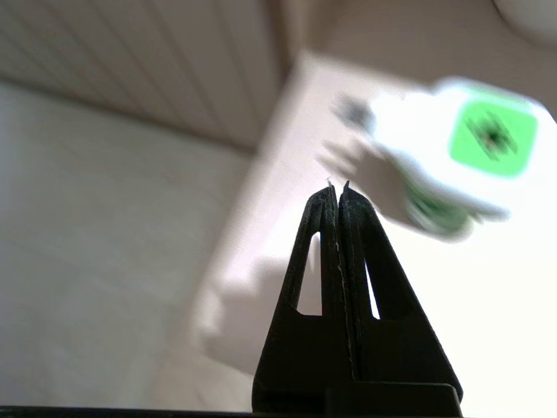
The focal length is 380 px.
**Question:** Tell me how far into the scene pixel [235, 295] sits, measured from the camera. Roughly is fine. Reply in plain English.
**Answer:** I'd say 23 cm.

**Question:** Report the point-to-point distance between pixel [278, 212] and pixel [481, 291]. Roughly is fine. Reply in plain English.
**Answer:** That's roughly 13 cm.

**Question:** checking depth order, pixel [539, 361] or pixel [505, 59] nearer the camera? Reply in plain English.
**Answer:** It looks like pixel [539, 361] is nearer.

